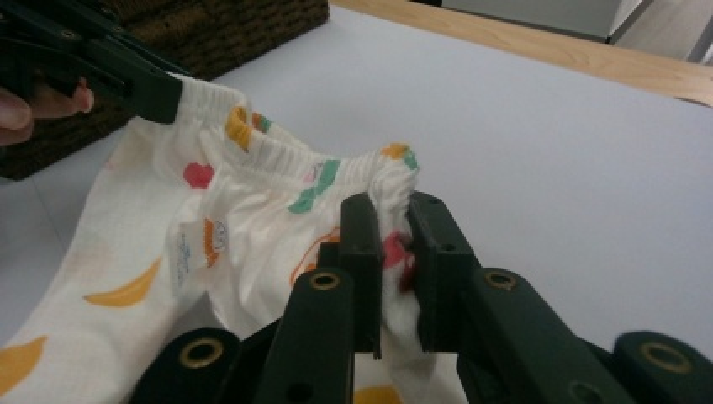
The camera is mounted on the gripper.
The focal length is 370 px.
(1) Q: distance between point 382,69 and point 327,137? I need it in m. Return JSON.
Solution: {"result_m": 0.109}
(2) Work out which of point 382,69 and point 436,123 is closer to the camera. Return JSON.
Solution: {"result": "point 436,123"}
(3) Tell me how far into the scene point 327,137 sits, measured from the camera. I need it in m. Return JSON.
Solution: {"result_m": 0.300}
